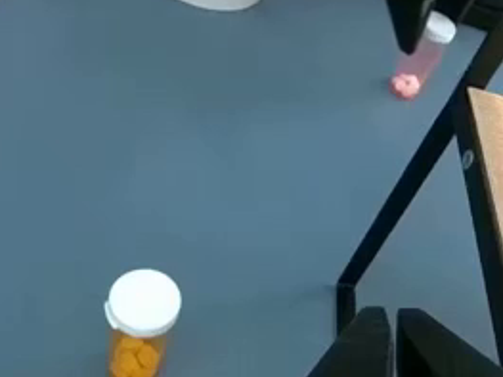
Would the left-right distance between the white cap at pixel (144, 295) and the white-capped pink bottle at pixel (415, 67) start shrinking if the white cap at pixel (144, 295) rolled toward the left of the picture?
No
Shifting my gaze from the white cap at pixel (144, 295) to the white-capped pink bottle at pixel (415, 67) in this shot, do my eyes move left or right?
Right
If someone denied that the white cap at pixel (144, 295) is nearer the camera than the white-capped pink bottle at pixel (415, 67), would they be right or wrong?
Wrong
